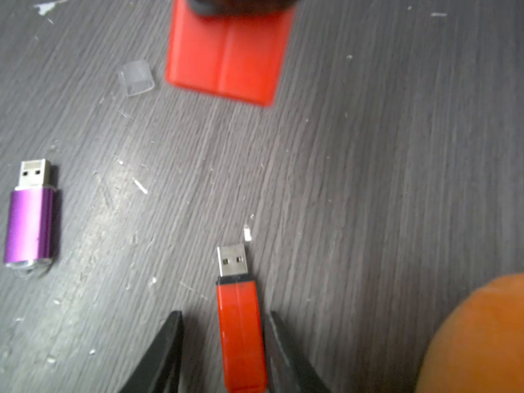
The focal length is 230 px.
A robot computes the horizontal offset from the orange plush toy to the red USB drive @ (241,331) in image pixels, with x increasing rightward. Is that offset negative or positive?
Negative.
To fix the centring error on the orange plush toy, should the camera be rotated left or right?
Right.
